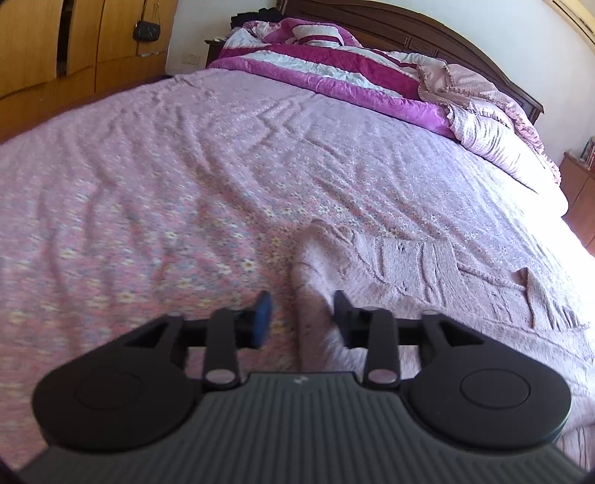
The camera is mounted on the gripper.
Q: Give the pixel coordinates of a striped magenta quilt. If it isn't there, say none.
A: (x=334, y=70)
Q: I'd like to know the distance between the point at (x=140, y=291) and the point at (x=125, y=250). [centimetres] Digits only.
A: 4.3
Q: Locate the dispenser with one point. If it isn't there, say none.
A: none
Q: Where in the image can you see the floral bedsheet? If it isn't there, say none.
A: (x=148, y=186)
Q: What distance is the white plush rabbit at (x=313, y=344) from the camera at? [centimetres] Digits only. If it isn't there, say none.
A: none
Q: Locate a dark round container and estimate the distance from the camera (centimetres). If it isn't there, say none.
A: none
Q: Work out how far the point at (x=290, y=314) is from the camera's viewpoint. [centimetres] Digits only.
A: 17.6
